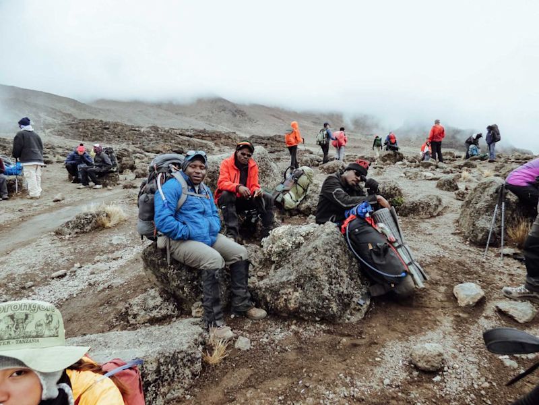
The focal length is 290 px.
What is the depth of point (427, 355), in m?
2.951
